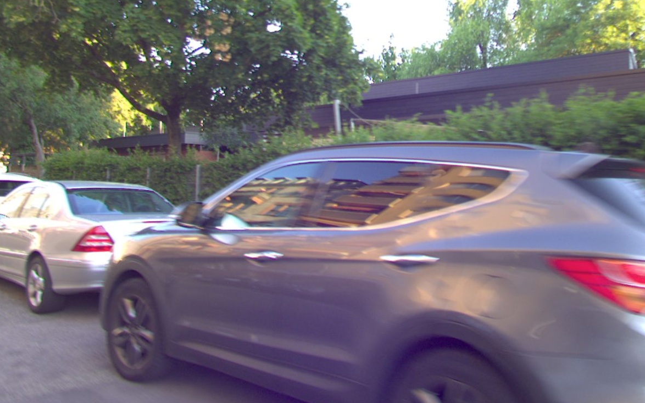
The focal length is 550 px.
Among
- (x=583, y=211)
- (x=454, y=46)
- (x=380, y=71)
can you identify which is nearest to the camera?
(x=583, y=211)

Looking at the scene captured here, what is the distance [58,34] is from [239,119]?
512 cm

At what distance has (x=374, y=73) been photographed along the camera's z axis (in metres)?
12.3

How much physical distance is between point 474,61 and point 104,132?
28.9 metres

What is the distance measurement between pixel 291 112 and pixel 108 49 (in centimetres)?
656

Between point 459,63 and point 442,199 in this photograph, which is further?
point 459,63

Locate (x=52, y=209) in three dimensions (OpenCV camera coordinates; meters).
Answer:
(-2.98, 0.07, 6.40)

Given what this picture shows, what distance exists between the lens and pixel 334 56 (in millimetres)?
13225

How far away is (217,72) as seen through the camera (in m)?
13.2

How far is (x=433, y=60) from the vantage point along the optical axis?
45528 mm

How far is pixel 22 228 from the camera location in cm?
674

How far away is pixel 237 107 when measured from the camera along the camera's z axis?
15428 mm

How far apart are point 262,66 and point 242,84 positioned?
2.08 ft

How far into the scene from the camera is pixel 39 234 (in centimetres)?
629

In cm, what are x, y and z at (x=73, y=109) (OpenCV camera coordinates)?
(-1169, -428, 2681)

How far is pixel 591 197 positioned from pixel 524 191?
294 millimetres

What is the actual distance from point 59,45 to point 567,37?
29455mm

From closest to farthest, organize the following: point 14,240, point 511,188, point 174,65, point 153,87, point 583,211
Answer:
point 583,211 → point 511,188 → point 14,240 → point 153,87 → point 174,65

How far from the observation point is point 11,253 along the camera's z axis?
693cm

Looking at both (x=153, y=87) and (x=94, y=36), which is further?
(x=94, y=36)

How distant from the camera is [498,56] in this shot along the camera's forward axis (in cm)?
4239

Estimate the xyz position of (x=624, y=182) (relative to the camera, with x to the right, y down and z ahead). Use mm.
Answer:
(1318, -78, 2287)

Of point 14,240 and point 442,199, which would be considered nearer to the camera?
point 442,199
